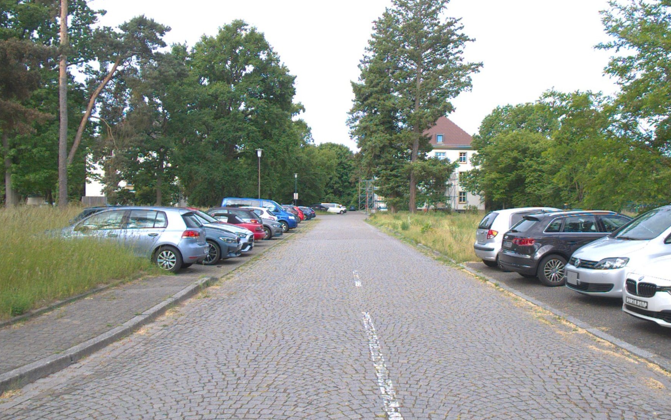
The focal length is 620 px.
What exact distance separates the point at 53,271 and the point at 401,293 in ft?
19.1

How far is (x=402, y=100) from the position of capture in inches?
2924

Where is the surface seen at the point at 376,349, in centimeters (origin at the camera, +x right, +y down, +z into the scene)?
(45, 146, 677)

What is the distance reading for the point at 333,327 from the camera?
8.06 m

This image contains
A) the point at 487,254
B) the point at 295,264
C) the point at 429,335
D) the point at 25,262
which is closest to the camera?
the point at 429,335

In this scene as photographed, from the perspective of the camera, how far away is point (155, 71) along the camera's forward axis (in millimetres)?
64648

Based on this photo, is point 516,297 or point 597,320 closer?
point 597,320

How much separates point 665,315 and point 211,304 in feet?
22.4

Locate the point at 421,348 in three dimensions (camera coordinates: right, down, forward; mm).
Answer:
(957, 1467, 6867)

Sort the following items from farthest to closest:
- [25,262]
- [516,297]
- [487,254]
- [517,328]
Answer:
1. [487,254]
2. [516,297]
3. [25,262]
4. [517,328]

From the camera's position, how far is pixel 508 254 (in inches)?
499

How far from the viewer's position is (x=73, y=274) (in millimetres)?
9893

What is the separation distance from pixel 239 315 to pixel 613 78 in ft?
45.7

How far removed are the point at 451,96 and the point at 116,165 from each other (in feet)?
129

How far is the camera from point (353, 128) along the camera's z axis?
78320mm

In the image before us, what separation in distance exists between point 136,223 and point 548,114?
12.4m

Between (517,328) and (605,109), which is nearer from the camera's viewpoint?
(517,328)

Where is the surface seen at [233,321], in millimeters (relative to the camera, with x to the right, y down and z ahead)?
(-1440, 1497, 8759)

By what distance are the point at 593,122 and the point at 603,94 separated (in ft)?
2.89

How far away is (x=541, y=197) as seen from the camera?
75.9 meters

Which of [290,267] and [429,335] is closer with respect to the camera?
[429,335]

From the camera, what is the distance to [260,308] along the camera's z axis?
9.70 meters

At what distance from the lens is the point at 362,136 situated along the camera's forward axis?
77.9 meters
